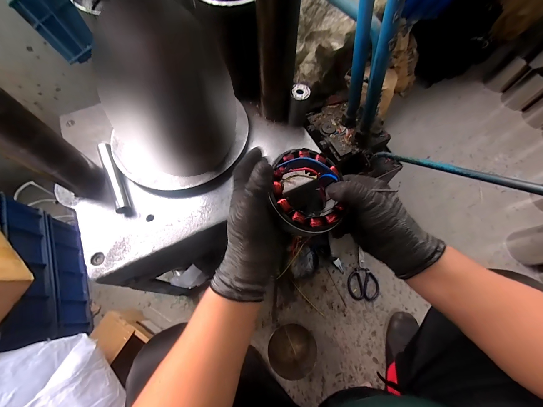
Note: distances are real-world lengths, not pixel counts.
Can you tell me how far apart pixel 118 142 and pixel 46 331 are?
20.77 inches

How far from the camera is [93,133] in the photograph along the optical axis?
0.494 metres

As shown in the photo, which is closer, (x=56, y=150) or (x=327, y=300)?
(x=56, y=150)

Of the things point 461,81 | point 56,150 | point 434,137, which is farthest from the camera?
point 461,81

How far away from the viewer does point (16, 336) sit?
0.527 m

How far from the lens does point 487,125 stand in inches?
40.84

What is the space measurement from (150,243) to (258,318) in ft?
1.616

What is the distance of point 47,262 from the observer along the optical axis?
68.0 cm

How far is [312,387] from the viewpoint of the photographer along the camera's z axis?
68.5 centimetres

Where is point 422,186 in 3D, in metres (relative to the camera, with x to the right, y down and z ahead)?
(0.618, -0.069, 0.976)

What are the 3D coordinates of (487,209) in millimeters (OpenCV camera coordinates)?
(827, 23, 911)

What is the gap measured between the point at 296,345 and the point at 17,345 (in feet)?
2.211

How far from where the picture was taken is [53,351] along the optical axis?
0.511 meters

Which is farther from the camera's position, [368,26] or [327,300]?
[327,300]

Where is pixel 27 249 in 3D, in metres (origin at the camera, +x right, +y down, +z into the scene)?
(-0.658, 0.124, 0.643)

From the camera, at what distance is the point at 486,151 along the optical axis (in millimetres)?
1029

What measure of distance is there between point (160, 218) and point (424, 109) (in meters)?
1.351

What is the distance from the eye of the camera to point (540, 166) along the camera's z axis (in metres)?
0.996

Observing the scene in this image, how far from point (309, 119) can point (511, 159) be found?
99.4 centimetres

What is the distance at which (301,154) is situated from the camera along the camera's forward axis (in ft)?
1.068

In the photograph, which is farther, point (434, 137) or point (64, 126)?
point (434, 137)

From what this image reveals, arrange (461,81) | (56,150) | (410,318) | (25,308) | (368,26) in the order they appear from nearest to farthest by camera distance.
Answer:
(56,150), (368,26), (25,308), (410,318), (461,81)

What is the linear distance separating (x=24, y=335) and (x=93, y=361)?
0.595 ft
